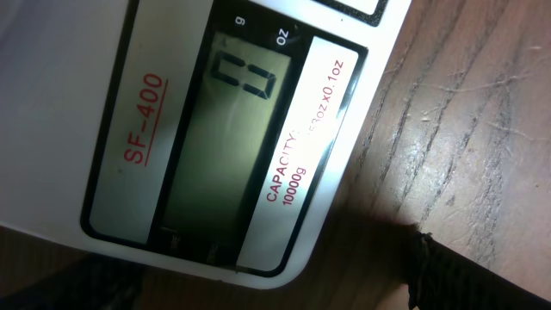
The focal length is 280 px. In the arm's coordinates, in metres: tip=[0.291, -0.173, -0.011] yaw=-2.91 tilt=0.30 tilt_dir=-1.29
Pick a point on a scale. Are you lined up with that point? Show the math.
Scale: at (175, 176)
Going straight down, the gripper lands at: (274, 254)
Gap right in the image: about -0.024 m
Gap up in the image: about 0.031 m
Image right, in the arm's axes = (cos(yaw), sin(yaw)) = (cos(-2.91), sin(-2.91)) = (-0.973, -0.230)
Image up, in the arm's axes = (-sin(yaw), cos(yaw)) = (0.230, -0.973)
Move = gap right * image right + gap up * image up = -0.024 * (-0.973, -0.230) + 0.031 * (0.230, -0.973) = (0.030, -0.025) m
Goal = tip + move = (0.291, -0.173) + (0.030, -0.025) = (0.321, -0.198) m
Length of the move = sqrt(0.030^2 + (-0.025)^2) = 0.039 m
Lined up (within 0.02 m)? 0.039 >= 0.02, so no
